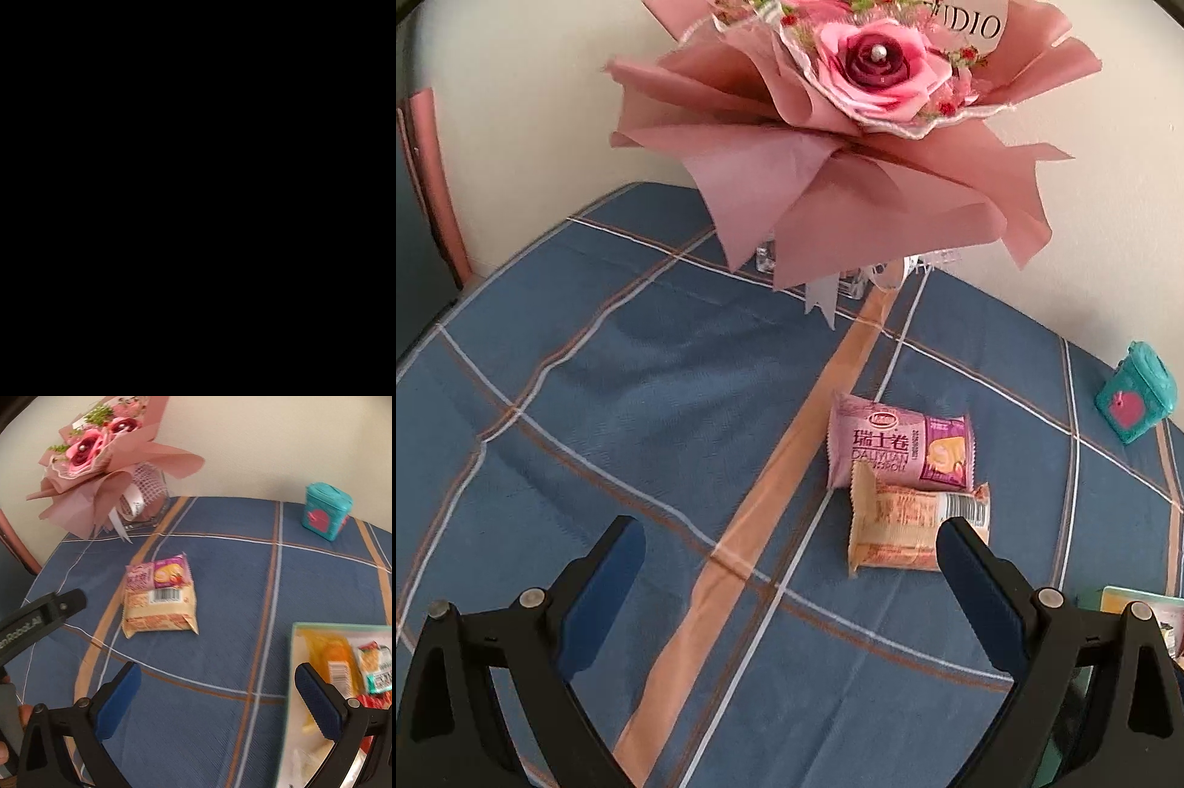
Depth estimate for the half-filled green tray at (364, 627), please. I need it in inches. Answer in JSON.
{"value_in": 5.8}
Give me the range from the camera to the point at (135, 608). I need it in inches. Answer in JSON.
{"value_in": 8.4}
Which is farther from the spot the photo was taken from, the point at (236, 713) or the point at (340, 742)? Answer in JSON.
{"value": "point at (236, 713)"}
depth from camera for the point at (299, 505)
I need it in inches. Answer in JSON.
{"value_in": 13.4}
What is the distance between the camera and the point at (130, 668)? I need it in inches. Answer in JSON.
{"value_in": 3.6}
